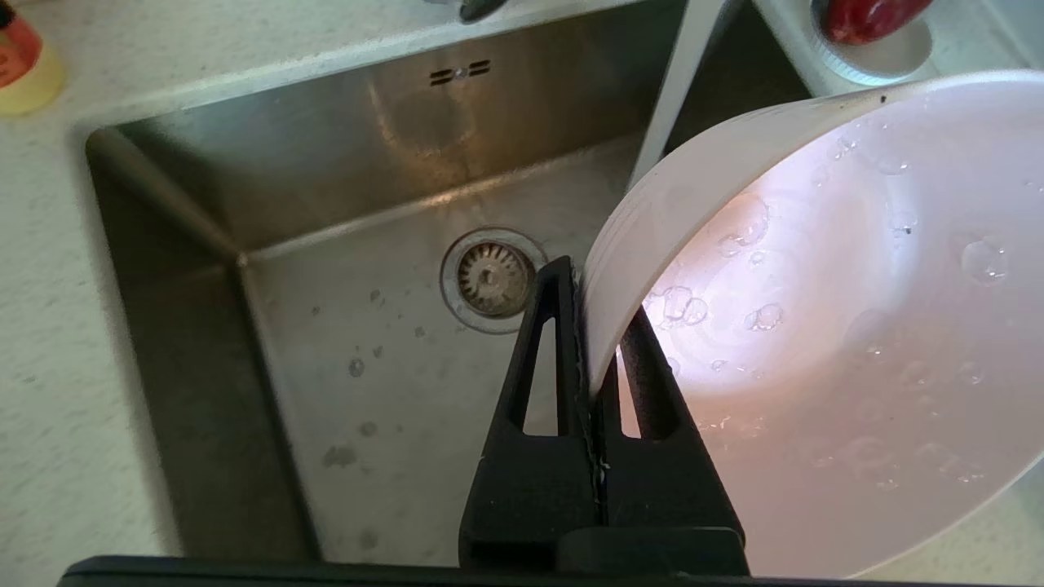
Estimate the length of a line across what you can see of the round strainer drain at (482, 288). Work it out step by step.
Real size ≈ 11.7 cm
Endpoints: (468, 325), (507, 229)
Size in the image = √((507 − 468)² + (325 − 229)²) = 104 px
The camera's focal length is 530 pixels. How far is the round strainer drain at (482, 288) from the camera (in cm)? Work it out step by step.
Distance = focal length × real size ÷ size in the image = 530 × 11.7 ÷ 104 = 59.6 cm
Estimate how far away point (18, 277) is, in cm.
30.2
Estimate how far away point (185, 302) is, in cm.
40.2
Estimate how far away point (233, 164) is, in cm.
42.6
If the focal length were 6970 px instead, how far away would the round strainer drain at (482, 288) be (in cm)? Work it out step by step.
Distance = focal length × real size ÷ size in the image = 6970 × 11.7 ÷ 104 = 784.1 cm
